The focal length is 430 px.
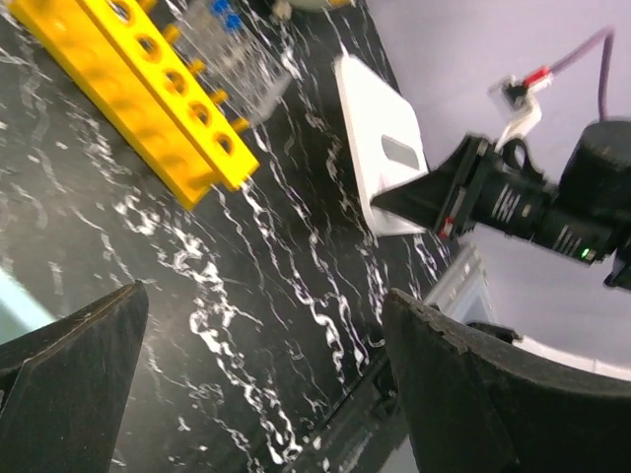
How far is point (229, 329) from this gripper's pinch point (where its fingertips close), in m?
0.32

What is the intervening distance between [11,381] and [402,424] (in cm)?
65.6

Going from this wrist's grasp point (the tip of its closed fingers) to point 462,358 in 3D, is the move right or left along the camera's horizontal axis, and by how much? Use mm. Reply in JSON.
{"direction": "right", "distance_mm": 49}

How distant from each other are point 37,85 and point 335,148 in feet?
1.24

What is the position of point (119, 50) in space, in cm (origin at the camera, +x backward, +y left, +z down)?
(-30.7, 14.8, -14.1)

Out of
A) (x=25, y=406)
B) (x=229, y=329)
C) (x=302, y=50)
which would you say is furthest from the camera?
(x=302, y=50)

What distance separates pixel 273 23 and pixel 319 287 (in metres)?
0.35

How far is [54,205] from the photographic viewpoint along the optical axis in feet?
1.11

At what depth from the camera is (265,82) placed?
505 mm

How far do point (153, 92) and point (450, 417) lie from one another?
317 millimetres

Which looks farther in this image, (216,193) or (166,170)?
(216,193)

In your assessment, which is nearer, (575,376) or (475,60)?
(575,376)

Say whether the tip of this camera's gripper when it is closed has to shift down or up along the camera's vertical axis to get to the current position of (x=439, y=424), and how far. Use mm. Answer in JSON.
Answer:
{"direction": "down", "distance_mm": 24}

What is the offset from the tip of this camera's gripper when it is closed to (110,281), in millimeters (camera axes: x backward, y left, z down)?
(-217, 165, 21)

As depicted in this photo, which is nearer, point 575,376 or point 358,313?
point 575,376

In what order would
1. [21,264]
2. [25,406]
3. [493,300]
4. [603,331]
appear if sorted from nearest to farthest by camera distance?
[25,406], [21,264], [603,331], [493,300]

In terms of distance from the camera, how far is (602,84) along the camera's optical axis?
629mm

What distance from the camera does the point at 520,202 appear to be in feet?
1.30

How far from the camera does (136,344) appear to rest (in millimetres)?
131

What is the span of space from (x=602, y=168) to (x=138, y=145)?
38.2 centimetres

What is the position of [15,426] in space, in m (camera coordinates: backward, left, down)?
(-0.068, 0.052, 0.033)

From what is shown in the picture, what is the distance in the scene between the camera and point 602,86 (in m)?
0.63

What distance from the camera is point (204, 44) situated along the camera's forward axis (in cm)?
44.8

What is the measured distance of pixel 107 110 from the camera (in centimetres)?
37.2

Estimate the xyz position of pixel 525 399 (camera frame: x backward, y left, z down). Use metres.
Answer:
(-0.069, -0.032, 0.025)

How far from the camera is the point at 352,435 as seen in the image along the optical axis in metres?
0.56

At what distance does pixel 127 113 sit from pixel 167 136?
42mm
